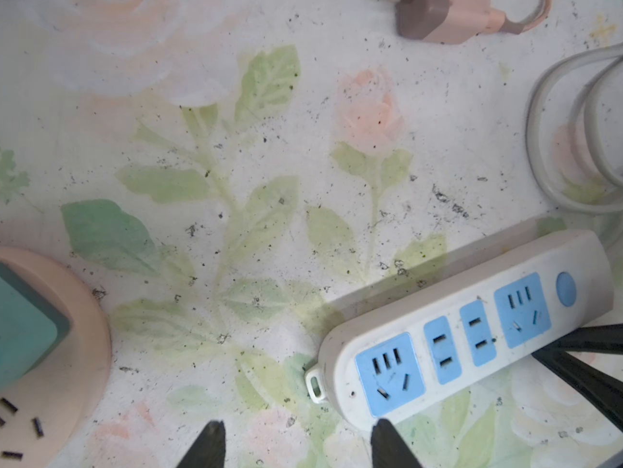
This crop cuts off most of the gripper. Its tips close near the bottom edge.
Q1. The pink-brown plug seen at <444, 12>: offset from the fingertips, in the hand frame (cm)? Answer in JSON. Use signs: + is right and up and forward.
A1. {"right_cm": 8.0, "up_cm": 12.1, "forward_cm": 15.8}

